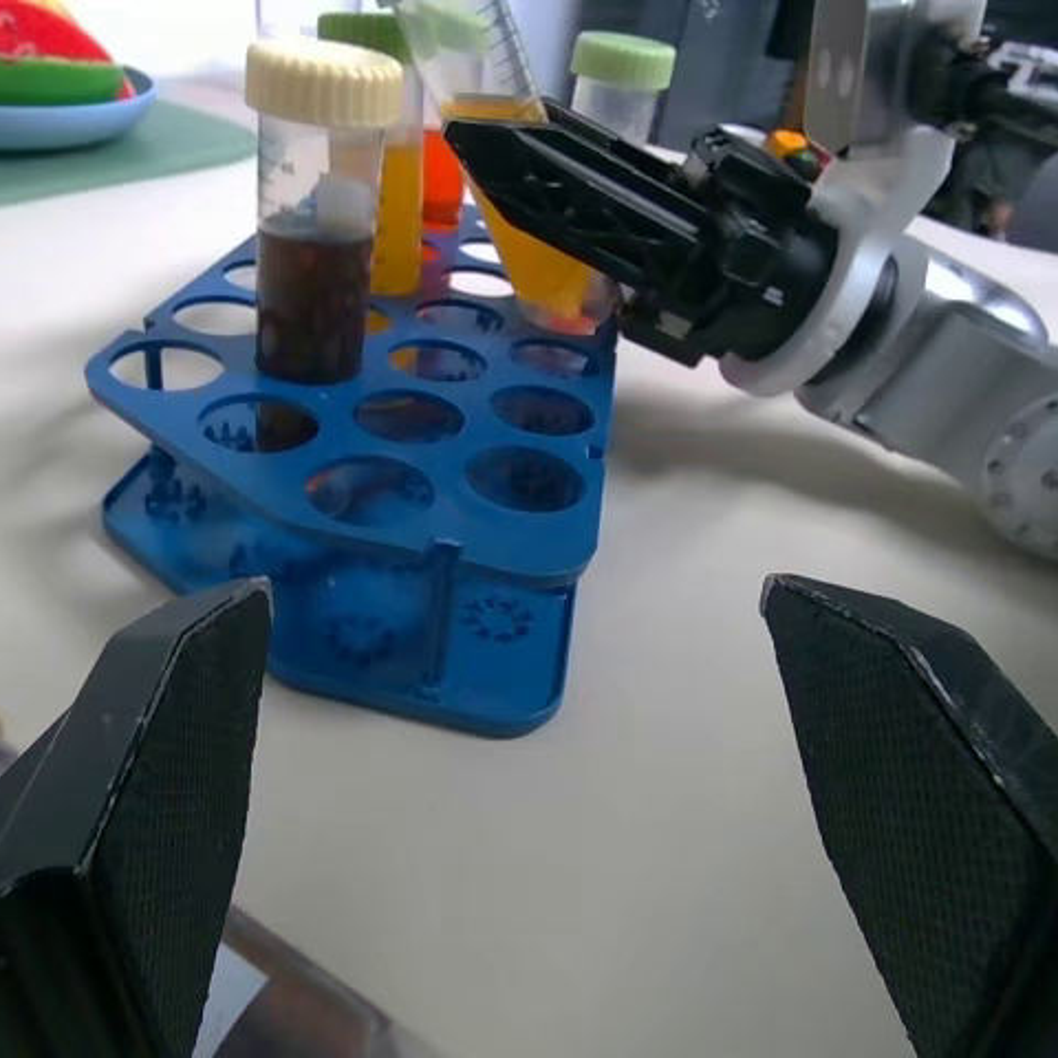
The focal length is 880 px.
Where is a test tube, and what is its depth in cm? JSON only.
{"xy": [624, 71], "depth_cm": 29.5}
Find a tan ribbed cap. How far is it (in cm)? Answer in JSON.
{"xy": [300, 78], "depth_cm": 18.3}
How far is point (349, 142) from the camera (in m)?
0.19
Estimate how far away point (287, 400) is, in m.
0.22
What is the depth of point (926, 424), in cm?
27.7
